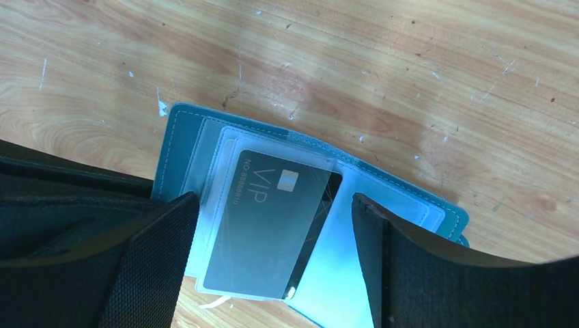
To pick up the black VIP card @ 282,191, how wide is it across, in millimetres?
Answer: Maybe 52 mm.
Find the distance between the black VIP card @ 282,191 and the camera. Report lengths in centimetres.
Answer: 14.9 cm from the camera.
